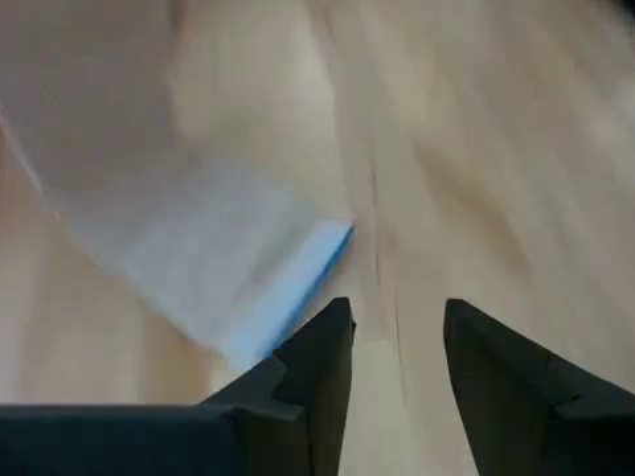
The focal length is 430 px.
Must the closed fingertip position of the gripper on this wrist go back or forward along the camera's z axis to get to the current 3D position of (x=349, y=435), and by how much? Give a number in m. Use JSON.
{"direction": "forward", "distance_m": 0.088}

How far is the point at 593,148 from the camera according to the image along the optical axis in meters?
0.294

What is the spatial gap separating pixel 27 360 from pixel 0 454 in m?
0.226

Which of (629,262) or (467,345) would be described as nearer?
(467,345)

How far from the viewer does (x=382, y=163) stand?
294 mm

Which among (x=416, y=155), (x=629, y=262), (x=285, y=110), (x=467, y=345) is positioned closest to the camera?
(x=467, y=345)

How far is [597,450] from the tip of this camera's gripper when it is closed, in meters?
0.064

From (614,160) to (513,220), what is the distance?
0.102 meters

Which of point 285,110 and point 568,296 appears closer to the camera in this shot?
point 568,296

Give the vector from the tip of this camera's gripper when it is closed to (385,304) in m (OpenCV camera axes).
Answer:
(0.016, 0.017, 0.125)

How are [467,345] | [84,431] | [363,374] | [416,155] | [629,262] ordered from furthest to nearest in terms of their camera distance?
[416,155], [629,262], [363,374], [467,345], [84,431]

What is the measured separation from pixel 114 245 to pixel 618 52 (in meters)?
0.439

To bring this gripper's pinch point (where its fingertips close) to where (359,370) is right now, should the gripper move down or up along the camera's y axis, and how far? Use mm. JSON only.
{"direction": "down", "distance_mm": 47}

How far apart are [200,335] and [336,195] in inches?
4.66

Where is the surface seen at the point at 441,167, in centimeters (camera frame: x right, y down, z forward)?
(8.6, -4.9, 28.9)

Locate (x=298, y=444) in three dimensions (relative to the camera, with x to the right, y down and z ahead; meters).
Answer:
(-0.002, 0.025, 0.052)

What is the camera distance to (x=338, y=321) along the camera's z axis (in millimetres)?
89

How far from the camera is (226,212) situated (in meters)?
0.275

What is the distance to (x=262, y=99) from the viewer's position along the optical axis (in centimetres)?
33.7

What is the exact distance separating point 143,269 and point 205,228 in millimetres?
42

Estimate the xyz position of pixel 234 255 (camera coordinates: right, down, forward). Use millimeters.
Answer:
(-47, 10, 256)

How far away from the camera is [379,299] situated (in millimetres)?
234

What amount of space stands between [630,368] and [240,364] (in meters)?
0.200

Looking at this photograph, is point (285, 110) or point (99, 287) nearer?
point (99, 287)

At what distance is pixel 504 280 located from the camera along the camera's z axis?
23.6 cm

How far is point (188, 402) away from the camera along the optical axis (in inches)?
8.23

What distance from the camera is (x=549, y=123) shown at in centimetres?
31.1
